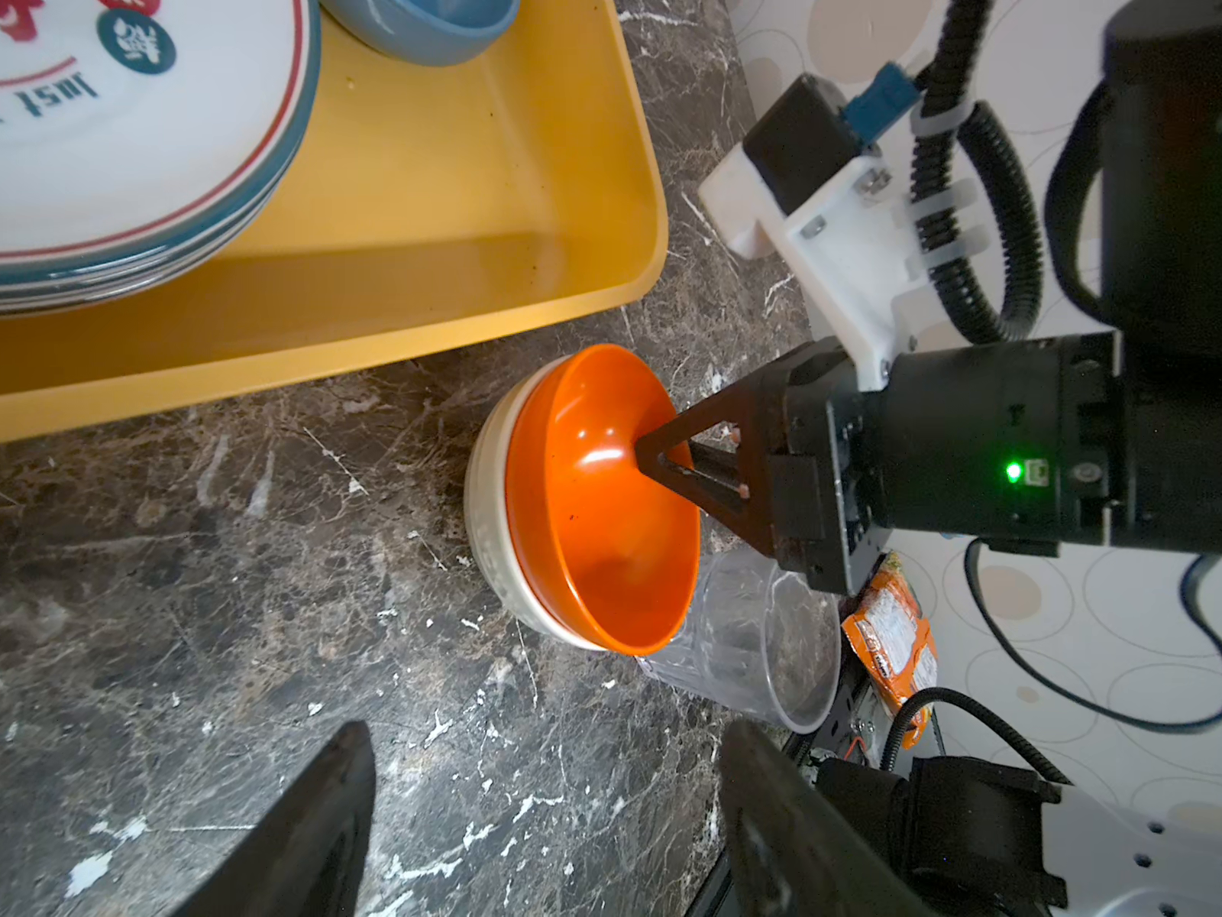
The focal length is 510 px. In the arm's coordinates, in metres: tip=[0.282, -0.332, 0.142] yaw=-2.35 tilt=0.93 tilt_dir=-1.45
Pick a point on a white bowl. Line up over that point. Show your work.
White bowl: pixel (485, 501)
Going straight down, the gripper lands at: (316, 667)
Error right in the picture: about 0.041 m
Error up in the picture: about 0.056 m
Picture right, in the arm's axes = (cos(yaw), sin(yaw)) = (cos(-2.35), sin(-2.35)) = (-0.703, -0.711)
Picture up, in the arm's axes = (-sin(yaw), cos(yaw)) = (0.711, -0.703)
Move = error right * picture right + error up * picture up = 0.041 * (-0.703, -0.711) + 0.056 * (0.711, -0.703) = (0.011, -0.069) m
New position = tip + move = (0.282, -0.332) + (0.011, -0.069) = (0.293, -0.401) m
Distance to move = sqrt(0.011^2 + (-0.069)^2) = 0.070 m
Lined up already (within 0.02 m)? 0.070 >= 0.02, so no
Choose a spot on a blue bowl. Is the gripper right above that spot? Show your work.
Blue bowl: pixel (434, 33)
Going straight down, the gripper lands at: (316, 667)
Error right in the picture: about 0.010 m
Error up in the picture: about 0.230 m
Picture right, in the arm's axes = (cos(yaw), sin(yaw)) = (cos(-2.35), sin(-2.35)) = (-0.703, -0.711)
Picture up, in the arm's axes = (-sin(yaw), cos(yaw)) = (0.711, -0.703)
Move = error right * picture right + error up * picture up = 0.010 * (-0.703, -0.711) + 0.230 * (0.711, -0.703) = (0.157, -0.169) m
New position = tip + move = (0.282, -0.332) + (0.157, -0.169) = (0.439, -0.501) m
Distance to move = sqrt(0.157^2 + (-0.169)^2) = 0.231 m
Lined up (within 0.02 m)? 0.231 >= 0.02, so no
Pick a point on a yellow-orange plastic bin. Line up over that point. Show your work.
Yellow-orange plastic bin: pixel (464, 218)
Going straight down, the gripper lands at: (316, 667)
Error right in the picture: about 0.051 m
Error up in the picture: about 0.196 m
Picture right, in the arm's axes = (cos(yaw), sin(yaw)) = (cos(-2.35), sin(-2.35)) = (-0.703, -0.711)
Picture up, in the arm's axes = (-sin(yaw), cos(yaw)) = (0.711, -0.703)
Move = error right * picture right + error up * picture up = 0.051 * (-0.703, -0.711) + 0.196 * (0.711, -0.703) = (0.104, -0.174) m
New position = tip + move = (0.282, -0.332) + (0.104, -0.174) = (0.386, -0.506) m
Distance to move = sqrt(0.104^2 + (-0.174)^2) = 0.203 m
Lined up already (within 0.02 m)? 0.203 >= 0.02, so no
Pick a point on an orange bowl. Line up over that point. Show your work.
Orange bowl: pixel (607, 536)
Going straight down, the gripper lands at: (316, 667)
Error right in the picture: about 0.118 m
Error up in the picture: about 0.047 m
Picture right, in the arm's axes = (cos(yaw), sin(yaw)) = (cos(-2.35), sin(-2.35)) = (-0.703, -0.711)
Picture up, in the arm's axes = (-sin(yaw), cos(yaw)) = (0.711, -0.703)
Move = error right * picture right + error up * picture up = 0.118 * (-0.703, -0.711) + 0.047 * (0.711, -0.703) = (-0.050, -0.117) m
New position = tip + move = (0.282, -0.332) + (-0.050, -0.117) = (0.232, -0.449) m
Distance to move = sqrt((-0.050)^2 + (-0.117)^2) = 0.127 m
Lined up already (within 0.02 m)? 0.127 >= 0.02, so no
